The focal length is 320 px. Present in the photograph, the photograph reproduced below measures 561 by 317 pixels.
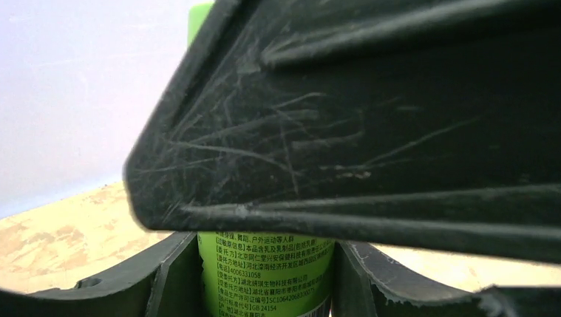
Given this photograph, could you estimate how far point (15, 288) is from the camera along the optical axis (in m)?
0.44

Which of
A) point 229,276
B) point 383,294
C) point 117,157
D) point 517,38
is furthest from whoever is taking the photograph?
point 117,157

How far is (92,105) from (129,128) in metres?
0.08

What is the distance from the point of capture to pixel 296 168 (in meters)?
0.05

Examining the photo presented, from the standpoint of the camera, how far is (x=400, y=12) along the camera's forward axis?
40mm

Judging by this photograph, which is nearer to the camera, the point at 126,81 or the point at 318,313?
the point at 318,313

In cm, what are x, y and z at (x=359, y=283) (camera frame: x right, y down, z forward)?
(2.0, 3.2, 8.1)

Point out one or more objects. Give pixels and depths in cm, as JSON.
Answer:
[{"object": "green bottle", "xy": [263, 290], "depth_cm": 9.5}]

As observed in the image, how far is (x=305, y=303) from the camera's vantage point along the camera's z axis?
10.0cm

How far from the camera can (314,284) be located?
101mm

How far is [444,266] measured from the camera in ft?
1.74

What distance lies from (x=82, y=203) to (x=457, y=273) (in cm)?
67.4

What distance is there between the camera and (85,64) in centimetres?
53.9

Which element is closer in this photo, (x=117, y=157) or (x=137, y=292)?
(x=137, y=292)

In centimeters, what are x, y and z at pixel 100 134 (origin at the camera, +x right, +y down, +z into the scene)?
(-34.1, -4.4, 60.6)

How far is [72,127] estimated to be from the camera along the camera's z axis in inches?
22.46

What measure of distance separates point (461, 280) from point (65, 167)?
28.56 inches

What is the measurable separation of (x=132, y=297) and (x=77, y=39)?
582 millimetres
